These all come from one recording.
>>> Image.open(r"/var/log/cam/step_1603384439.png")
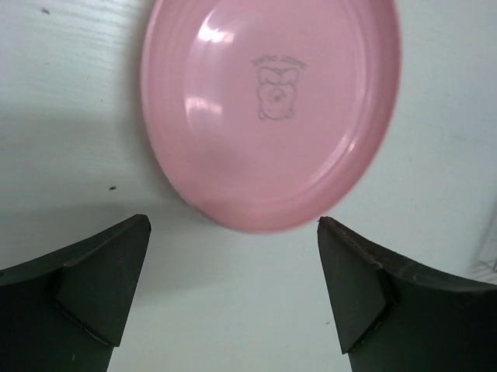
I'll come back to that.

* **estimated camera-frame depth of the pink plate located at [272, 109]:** 8.9 inches
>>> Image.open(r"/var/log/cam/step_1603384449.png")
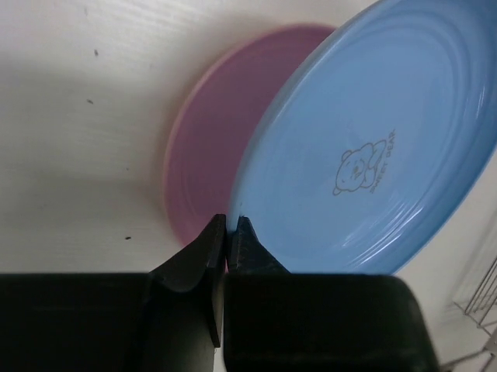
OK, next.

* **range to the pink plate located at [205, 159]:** 8.5 inches
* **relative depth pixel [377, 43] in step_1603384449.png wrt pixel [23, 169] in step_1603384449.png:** -1.5 inches
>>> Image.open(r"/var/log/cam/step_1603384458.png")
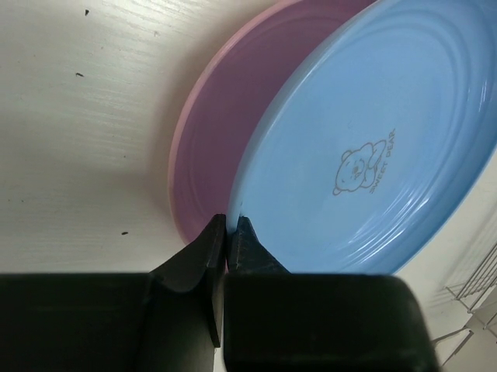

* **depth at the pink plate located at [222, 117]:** 6.8 inches
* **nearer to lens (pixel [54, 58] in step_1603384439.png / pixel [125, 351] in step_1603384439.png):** Pixel [54, 58] in step_1603384439.png
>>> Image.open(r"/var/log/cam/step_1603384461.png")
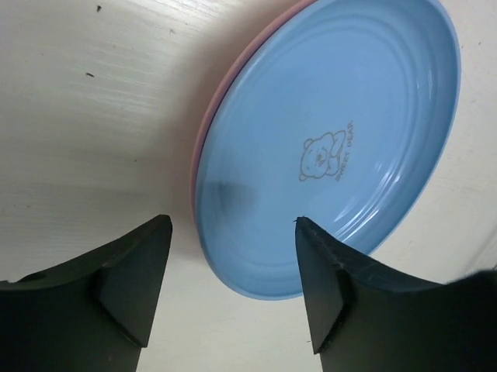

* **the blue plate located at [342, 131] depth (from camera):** 8.0 inches
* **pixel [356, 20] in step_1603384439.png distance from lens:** 9.2 inches
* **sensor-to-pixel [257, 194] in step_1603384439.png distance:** 9.6 inches
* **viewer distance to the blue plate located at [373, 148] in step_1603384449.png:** 6.8 inches
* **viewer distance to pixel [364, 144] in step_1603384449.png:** 6.7 inches
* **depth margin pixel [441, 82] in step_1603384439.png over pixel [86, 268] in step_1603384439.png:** 8.5 inches
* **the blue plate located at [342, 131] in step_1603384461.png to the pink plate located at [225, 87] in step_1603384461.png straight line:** 4.1 inches
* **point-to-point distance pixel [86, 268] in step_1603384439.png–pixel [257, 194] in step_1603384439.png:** 6.4 inches
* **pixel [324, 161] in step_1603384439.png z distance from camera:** 10.4 inches
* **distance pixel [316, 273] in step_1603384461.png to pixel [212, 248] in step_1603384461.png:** 3.2 inches
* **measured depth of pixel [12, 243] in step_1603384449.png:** 7.3 inches
